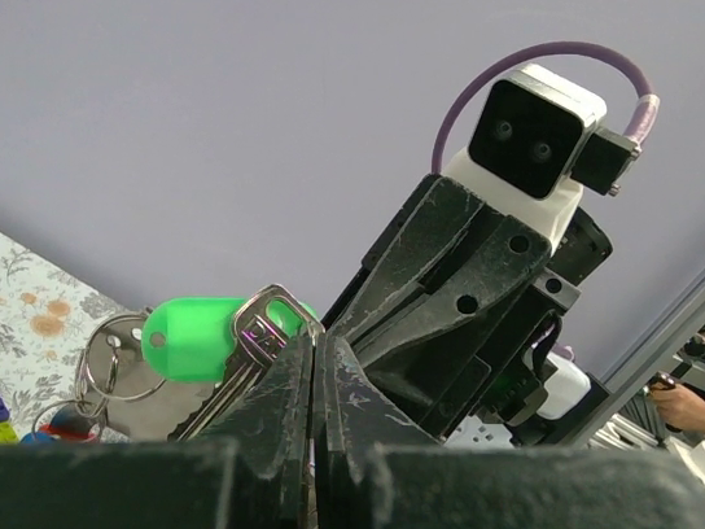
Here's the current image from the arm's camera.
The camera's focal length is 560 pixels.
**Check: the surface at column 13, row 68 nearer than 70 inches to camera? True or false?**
True.

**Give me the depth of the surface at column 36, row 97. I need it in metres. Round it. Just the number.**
0.72

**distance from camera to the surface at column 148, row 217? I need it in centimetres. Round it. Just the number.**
75

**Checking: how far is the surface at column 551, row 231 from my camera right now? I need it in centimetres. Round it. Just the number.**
23

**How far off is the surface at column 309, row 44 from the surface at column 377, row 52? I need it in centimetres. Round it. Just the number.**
8

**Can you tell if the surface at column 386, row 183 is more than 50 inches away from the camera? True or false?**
False.

